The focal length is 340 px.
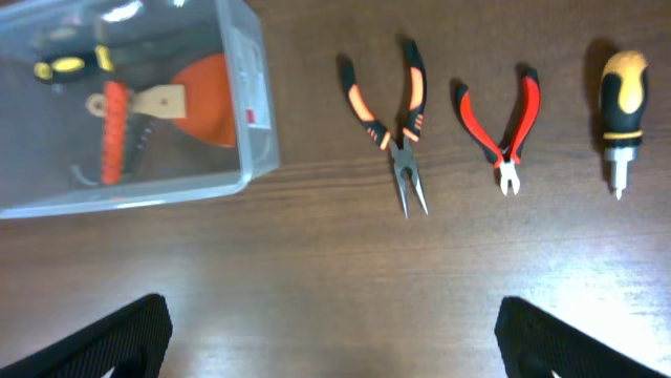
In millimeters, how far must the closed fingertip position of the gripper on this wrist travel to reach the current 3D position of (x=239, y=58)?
240

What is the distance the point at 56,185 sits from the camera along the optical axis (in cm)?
44.3

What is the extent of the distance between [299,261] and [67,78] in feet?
1.136

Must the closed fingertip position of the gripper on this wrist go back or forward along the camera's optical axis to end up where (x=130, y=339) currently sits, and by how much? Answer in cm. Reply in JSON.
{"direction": "back", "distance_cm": 1.8}

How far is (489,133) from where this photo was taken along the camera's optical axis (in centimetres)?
31.8

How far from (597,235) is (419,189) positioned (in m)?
0.165

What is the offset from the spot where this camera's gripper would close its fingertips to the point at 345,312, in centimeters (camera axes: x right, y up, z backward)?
(1.5, -10.3, -28.3)

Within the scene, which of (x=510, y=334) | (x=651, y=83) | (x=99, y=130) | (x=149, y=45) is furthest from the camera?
(x=99, y=130)

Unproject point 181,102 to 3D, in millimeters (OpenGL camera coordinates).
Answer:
(-162, 92, -364)

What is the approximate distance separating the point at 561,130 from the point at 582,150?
2.6 centimetres

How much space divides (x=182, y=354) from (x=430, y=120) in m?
0.417

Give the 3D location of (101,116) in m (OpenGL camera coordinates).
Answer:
(-0.275, 0.086, -0.401)

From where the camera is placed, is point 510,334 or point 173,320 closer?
point 510,334

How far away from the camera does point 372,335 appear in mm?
374

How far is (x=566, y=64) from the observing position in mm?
296

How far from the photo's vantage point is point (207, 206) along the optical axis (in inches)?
15.63

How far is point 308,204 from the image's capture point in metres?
0.368

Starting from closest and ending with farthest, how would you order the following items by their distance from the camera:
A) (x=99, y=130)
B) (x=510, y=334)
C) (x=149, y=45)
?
1. (x=510, y=334)
2. (x=149, y=45)
3. (x=99, y=130)

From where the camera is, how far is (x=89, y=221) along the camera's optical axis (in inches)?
17.32

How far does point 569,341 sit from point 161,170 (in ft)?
1.385

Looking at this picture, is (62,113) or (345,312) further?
(62,113)

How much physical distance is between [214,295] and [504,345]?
0.384 metres

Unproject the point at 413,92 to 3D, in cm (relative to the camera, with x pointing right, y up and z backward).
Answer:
(7.5, 8.8, -31.3)

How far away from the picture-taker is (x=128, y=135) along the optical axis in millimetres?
406

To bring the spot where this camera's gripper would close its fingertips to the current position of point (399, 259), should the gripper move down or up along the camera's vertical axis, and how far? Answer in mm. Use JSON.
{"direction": "down", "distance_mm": 40}

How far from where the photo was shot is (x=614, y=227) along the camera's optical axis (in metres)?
0.306

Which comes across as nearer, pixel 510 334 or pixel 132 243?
pixel 510 334
